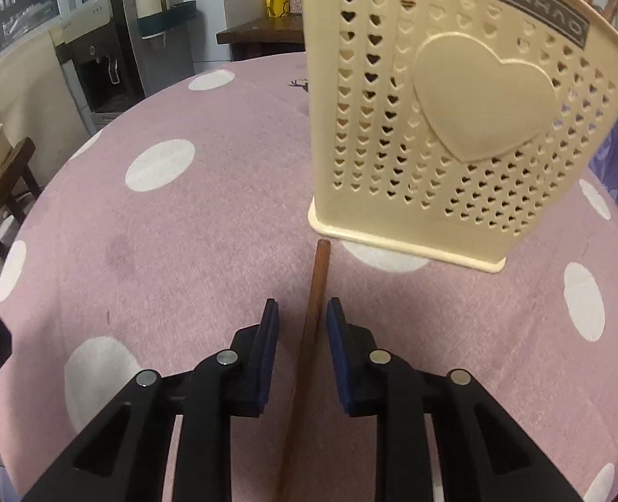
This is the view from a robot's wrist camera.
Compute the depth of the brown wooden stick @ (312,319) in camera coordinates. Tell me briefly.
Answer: The estimated depth of the brown wooden stick @ (312,319) from the camera is 12.7 centimetres.
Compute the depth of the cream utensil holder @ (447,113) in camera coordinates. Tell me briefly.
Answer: The estimated depth of the cream utensil holder @ (447,113) from the camera is 7.5 centimetres.
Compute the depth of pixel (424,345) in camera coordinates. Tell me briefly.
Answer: The estimated depth of pixel (424,345) from the camera is 12.0 centimetres.
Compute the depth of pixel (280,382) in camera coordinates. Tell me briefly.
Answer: The estimated depth of pixel (280,382) from the camera is 11.1 centimetres.
